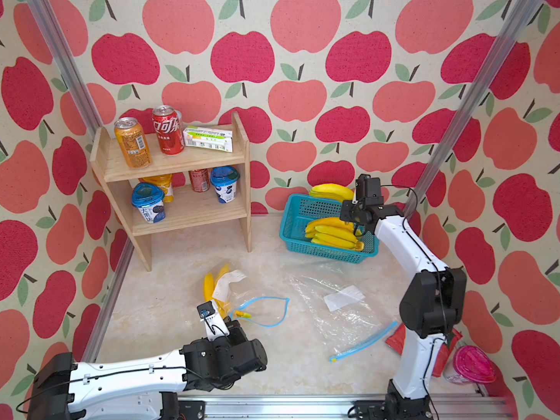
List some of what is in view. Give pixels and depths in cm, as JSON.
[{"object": "yellow yogurt cup", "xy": [164, 181], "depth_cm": 90.5}, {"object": "green white box", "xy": [198, 138], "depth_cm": 78.3}, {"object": "orange soda can", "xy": [130, 134], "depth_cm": 66.8}, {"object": "wooden shelf", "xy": [189, 210], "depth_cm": 97.4}, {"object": "red cola can", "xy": [170, 136], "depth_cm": 74.8}, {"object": "small red can", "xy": [199, 179], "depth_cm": 96.2}]
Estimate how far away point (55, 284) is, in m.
0.771
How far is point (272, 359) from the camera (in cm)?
85.6
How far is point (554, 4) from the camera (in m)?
0.647
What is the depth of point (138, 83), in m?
0.857
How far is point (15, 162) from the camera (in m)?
0.636
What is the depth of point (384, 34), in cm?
77.9
